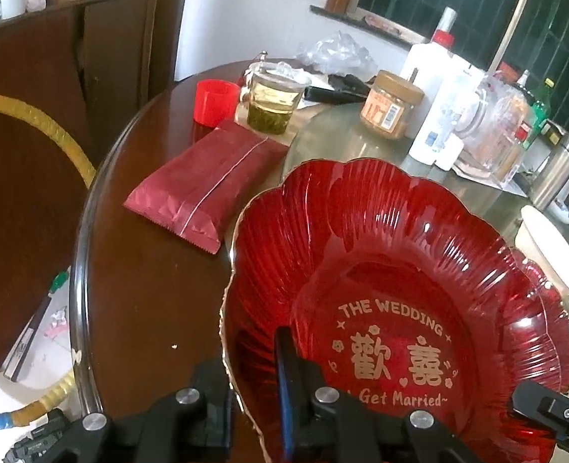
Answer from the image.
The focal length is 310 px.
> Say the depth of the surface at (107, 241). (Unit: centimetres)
Approximately 19.8 centimetres.
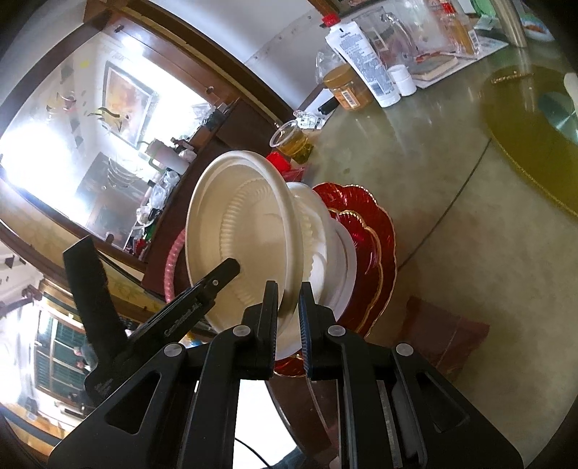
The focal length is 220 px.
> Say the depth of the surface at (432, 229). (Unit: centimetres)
Approximately 20.3 centimetres.
